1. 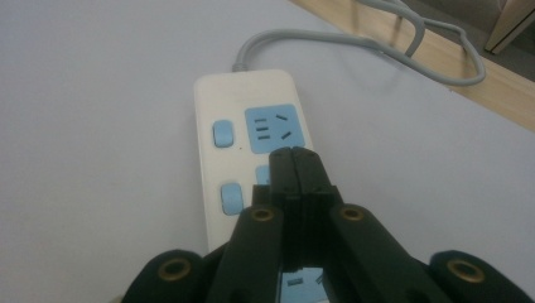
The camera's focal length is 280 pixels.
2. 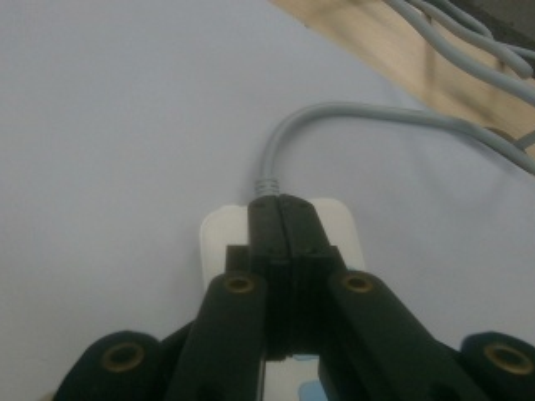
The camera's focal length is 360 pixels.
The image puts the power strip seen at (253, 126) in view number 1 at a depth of 17.7cm.
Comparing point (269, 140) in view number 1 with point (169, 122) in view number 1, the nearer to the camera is point (269, 140) in view number 1.
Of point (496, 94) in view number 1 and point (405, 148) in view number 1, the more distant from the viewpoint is point (496, 94) in view number 1.
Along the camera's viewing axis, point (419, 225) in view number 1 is 19.0cm out.
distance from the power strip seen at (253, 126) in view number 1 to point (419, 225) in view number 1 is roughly 13.4cm
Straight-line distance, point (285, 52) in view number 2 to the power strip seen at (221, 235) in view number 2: 14.0cm.
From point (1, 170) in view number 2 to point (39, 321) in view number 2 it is 8.3cm.
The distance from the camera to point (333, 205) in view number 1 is 8.3cm.
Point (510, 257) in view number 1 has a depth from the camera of 18.6cm.
